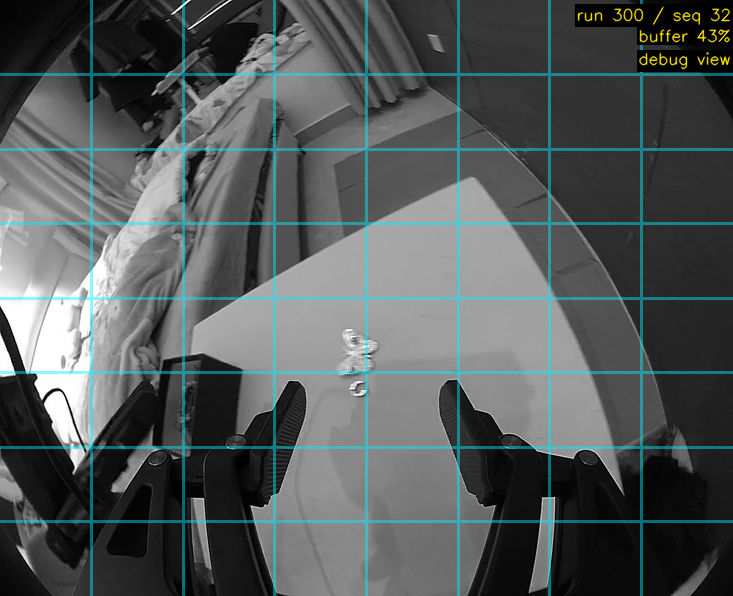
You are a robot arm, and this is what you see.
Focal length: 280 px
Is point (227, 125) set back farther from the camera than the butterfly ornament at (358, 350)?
Yep.

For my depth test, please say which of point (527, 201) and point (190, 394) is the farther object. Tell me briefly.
I'd go with point (527, 201).

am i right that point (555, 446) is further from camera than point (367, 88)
Nope.

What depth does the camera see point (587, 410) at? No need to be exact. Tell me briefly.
Roughly 6 in from the viewpoint.

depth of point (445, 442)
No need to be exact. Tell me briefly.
7 in.

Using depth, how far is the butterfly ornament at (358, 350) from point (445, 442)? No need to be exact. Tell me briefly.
They're about 4 in apart.

